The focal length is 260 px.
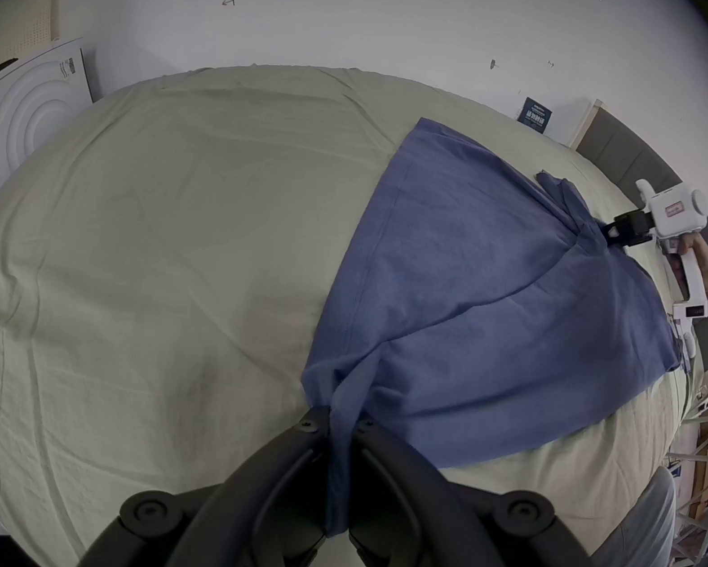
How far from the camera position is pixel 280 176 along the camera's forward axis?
192 mm

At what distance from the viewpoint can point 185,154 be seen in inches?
7.78

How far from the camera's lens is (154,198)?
0.522ft

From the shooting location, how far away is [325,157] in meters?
0.219

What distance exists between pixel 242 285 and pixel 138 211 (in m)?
0.124

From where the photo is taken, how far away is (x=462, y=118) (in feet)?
1.378

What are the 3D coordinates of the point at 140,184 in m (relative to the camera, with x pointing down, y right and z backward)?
(-0.095, -0.191, -0.167)

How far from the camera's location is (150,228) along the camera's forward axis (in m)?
0.143

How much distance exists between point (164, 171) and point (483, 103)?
109.4 cm

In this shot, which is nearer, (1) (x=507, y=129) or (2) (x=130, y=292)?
(2) (x=130, y=292)

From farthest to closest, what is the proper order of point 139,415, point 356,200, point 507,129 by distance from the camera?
point 507,129, point 356,200, point 139,415

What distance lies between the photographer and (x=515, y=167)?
329mm

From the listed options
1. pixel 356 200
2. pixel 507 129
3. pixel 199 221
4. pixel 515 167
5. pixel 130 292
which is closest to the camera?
pixel 130 292

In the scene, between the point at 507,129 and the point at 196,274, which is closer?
the point at 196,274

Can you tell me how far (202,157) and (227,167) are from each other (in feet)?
0.132

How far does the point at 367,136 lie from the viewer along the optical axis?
261 millimetres

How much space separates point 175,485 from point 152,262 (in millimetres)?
133

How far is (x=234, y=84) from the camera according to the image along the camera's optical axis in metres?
0.358

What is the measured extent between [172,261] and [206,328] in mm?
53

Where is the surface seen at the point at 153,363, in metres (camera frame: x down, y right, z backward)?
(0.042, -0.106, -0.103)

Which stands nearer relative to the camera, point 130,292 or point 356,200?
point 130,292

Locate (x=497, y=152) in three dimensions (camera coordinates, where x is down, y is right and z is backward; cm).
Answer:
(-21.6, 23.6, -34.4)

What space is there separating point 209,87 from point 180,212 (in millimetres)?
405
